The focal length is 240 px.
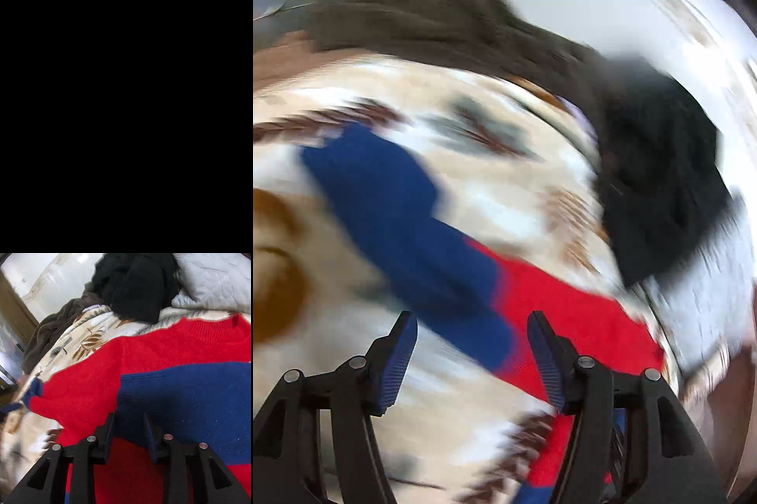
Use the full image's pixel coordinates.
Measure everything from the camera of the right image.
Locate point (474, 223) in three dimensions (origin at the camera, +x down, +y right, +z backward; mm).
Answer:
(-27, -28, -216)

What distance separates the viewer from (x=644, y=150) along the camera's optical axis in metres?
0.36

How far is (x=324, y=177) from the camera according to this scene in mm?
133

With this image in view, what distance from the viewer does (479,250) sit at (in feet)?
0.63

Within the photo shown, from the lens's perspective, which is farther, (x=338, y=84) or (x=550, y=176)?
(x=550, y=176)

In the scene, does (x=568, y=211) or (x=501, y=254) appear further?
(x=568, y=211)

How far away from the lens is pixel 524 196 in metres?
0.27

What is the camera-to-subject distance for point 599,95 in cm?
38.2

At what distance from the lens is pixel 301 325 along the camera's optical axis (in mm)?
100

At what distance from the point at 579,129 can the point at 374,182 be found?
1.205 ft

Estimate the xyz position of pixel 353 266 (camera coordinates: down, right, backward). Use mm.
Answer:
(10, -99, -134)

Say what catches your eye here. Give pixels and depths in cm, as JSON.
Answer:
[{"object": "blurred sleeve", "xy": [414, 233], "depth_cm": 15.3}]

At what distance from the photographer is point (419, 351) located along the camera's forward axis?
0.14 m

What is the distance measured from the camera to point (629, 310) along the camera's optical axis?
380mm

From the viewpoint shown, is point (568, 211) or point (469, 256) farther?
point (568, 211)

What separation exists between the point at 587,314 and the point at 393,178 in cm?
24.5

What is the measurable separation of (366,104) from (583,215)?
0.33m

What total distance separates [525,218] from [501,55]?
295mm
